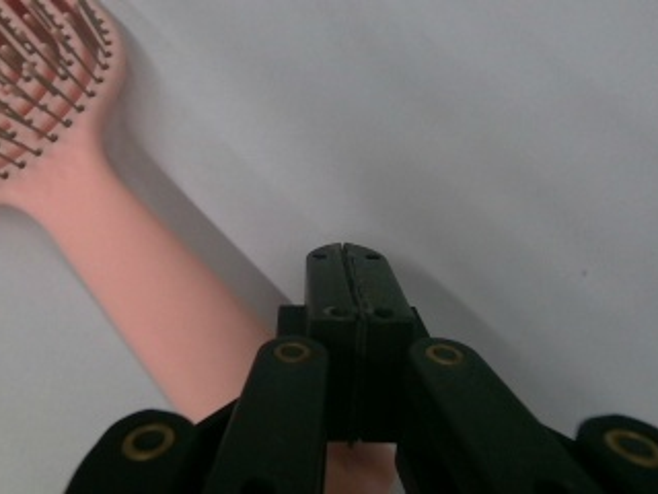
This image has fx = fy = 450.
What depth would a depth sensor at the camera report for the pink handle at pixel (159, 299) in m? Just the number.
0.088
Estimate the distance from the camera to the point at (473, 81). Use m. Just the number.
0.132
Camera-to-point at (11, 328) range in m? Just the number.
0.114
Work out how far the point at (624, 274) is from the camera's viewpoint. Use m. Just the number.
0.122
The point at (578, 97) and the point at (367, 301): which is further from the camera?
point at (578, 97)
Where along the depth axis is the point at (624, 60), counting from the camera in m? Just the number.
0.134
